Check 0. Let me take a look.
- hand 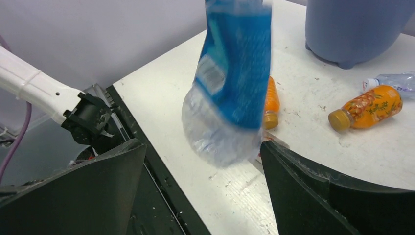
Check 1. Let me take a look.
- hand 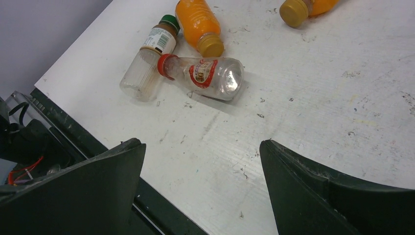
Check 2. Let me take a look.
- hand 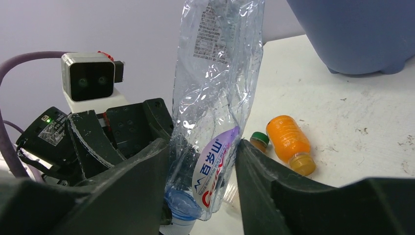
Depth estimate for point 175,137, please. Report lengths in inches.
I'd estimate 6 inches.
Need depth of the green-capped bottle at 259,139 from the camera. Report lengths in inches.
Roughly 18 inches.
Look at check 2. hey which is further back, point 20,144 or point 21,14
Point 21,14 is farther.
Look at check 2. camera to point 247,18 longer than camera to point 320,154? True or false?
false
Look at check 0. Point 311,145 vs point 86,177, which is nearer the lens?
Pretty sure it's point 86,177.
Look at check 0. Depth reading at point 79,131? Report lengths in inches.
17 inches, roughly.
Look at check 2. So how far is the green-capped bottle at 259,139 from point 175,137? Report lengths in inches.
Close to 14 inches.
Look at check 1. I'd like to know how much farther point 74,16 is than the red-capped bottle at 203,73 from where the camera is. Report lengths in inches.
Roughly 13 inches farther from the camera.
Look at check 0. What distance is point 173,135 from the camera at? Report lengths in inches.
It's about 20 inches away.
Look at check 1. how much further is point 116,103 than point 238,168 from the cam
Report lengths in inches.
by 6 inches
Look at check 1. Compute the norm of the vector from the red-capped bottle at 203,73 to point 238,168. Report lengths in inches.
About 5 inches apart.
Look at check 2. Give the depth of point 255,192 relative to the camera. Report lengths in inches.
Point 255,192 sits about 3 inches away.
